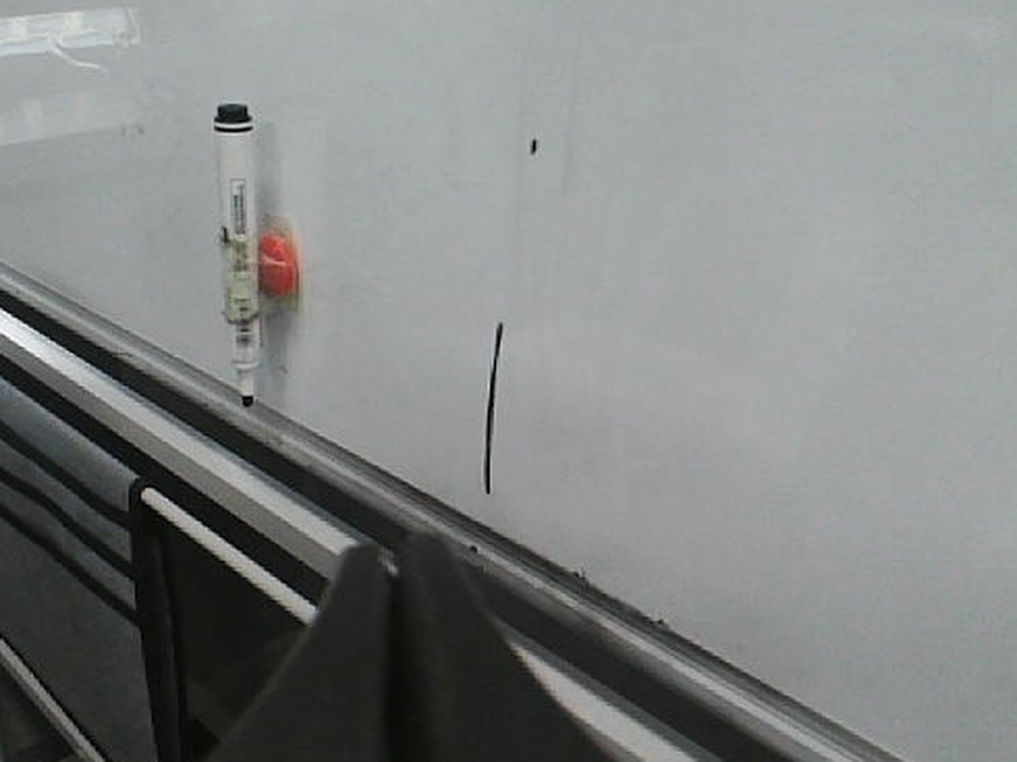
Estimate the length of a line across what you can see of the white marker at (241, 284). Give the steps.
Actual size ≈ 13.6 cm
Endpoints: (232, 104), (248, 404)
Size in pixels = √((248 − 232)² + (404 − 104)²) = 300 px
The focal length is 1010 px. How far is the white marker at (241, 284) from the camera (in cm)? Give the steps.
Depth = focal length × actual size / size in pixels = 1010 × 13.6 / 300 = 45.8 cm
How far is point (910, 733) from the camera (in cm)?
28.2
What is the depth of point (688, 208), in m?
0.29
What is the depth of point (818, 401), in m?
0.27
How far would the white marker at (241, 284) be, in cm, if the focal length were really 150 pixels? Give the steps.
Depth = focal length × actual size / size in pixels = 150 × 13.6 / 300 = 6.8 cm
